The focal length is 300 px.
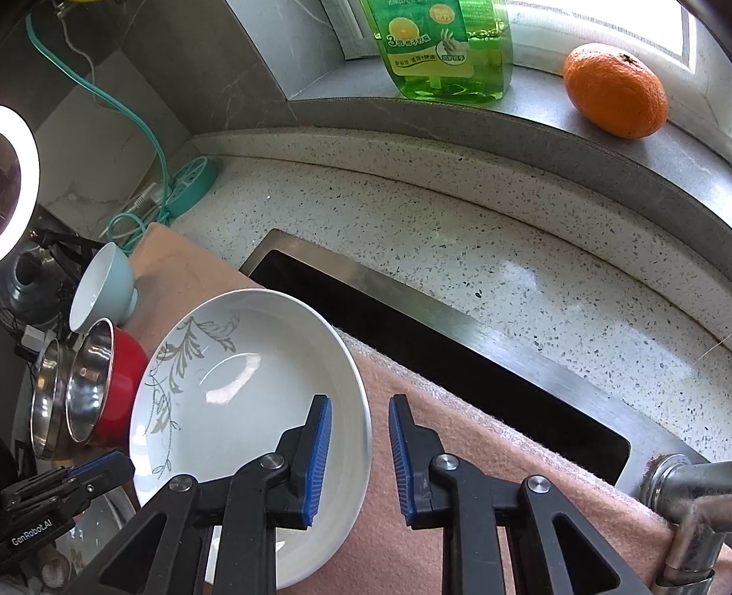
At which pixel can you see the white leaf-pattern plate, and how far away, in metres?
[239, 406], 0.172 metres

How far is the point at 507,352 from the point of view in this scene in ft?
0.567

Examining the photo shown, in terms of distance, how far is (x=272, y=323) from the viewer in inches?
6.92

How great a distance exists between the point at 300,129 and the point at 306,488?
0.337 m

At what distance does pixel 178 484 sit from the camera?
0.059 meters

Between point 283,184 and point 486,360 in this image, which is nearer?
point 486,360

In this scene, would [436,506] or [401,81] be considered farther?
[401,81]

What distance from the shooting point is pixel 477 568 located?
3.8cm

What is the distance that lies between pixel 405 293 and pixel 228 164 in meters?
0.387

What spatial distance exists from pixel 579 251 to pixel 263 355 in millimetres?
239

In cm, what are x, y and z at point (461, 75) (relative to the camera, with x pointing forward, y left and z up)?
(15.1, -6.1, 14.5)

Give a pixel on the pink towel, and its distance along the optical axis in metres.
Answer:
[530,456], 0.114 metres

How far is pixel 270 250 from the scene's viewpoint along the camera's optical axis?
28.0cm

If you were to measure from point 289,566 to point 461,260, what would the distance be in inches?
8.59

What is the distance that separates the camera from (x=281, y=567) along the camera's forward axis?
0.315ft

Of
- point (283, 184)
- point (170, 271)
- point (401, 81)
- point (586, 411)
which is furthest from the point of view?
point (283, 184)

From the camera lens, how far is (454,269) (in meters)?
0.214

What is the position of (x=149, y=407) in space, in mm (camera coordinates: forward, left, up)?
(170, 159, -77)

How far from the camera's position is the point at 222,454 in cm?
15.8
